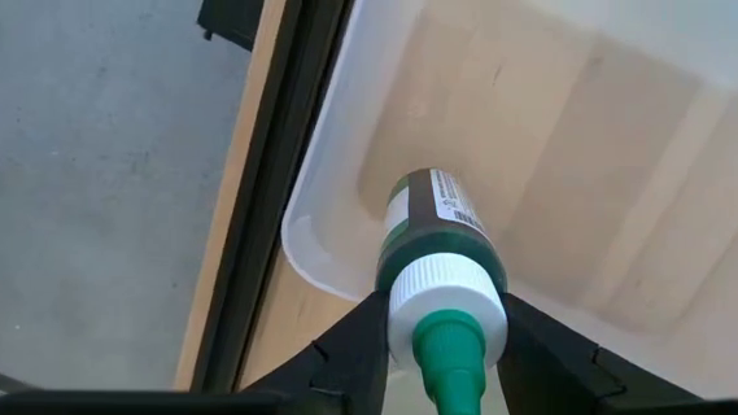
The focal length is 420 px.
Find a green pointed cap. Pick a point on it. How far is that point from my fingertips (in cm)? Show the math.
Where the fingertips would meet: pixel (439, 311), depth ≈ 11.0 cm
Green pointed cap: pixel (446, 339), depth ≈ 7.8 cm
Ahead = object depth − fingertip depth = 7.8 − 11.0 = -3.2 cm
Right of the fingertips ≈ -0.2 cm
Down from the fingertips ≈ 0.0 cm
Straight-line distance = √(ahead² + right² + down²) = √((-3.2)² + (-0.2)² + 0.0²) = 3.2 cm
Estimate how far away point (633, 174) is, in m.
0.180
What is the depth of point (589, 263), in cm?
19.4
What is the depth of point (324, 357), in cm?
6.9
